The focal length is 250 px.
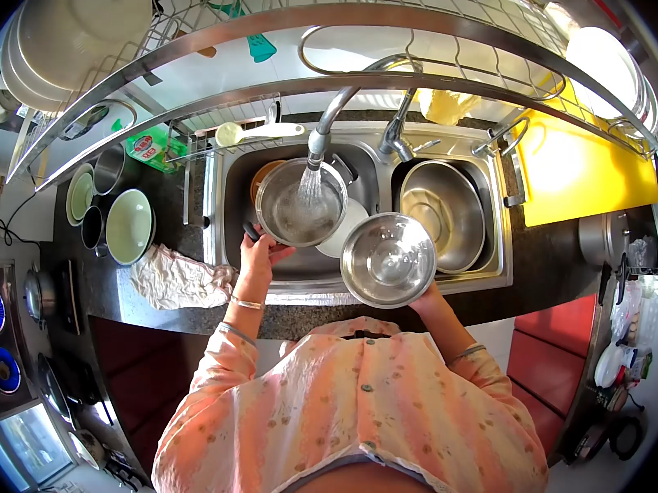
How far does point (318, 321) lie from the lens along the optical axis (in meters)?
0.578

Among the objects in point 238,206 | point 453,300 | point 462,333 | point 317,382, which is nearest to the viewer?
point 317,382

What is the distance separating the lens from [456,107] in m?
0.448

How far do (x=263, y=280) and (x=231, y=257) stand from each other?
23.3 centimetres

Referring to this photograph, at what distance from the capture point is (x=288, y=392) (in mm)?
248

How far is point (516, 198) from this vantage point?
558 mm

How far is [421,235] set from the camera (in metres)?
0.469

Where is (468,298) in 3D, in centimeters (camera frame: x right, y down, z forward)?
(36.4, 13.3, 57.3)

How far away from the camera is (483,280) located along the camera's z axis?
57.6 centimetres

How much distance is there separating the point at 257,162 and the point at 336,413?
67.9 centimetres

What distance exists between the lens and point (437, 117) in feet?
1.614

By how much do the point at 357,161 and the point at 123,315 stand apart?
37.21 inches

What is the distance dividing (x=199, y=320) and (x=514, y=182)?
96.9 centimetres

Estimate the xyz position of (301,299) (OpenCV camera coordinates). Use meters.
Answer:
(-0.064, 0.125, 0.587)

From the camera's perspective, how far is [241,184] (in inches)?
26.63

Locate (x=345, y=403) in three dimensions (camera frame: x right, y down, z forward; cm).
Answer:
(1.9, 16.7, 22.9)

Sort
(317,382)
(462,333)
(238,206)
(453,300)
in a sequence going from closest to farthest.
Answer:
(317,382) → (462,333) → (453,300) → (238,206)

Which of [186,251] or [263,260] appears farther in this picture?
[186,251]

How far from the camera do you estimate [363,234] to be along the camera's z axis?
0.500m

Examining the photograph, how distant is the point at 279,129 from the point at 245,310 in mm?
314

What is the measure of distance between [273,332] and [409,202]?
51.5cm

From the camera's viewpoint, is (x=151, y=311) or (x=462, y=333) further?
(x=151, y=311)

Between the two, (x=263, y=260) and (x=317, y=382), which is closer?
(x=317, y=382)
